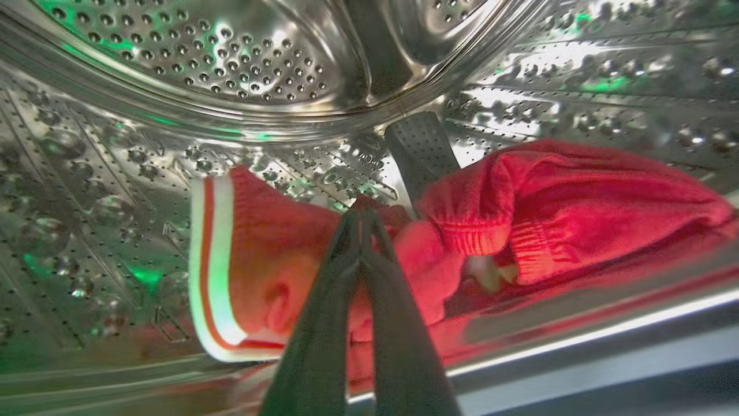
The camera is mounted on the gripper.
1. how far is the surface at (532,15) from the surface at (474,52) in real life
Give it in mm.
67
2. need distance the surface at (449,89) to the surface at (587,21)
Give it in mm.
148
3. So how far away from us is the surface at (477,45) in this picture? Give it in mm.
332
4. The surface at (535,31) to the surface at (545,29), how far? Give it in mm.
10
